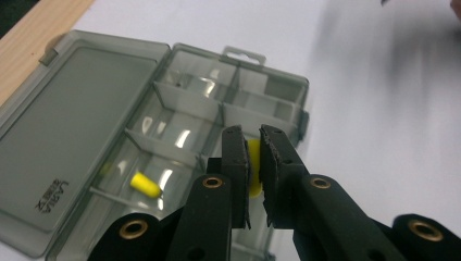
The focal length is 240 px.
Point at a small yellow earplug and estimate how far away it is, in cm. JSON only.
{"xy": [141, 183], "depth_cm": 19.6}
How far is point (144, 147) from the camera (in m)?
0.210
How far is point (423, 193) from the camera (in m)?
0.210
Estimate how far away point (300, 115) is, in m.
0.200
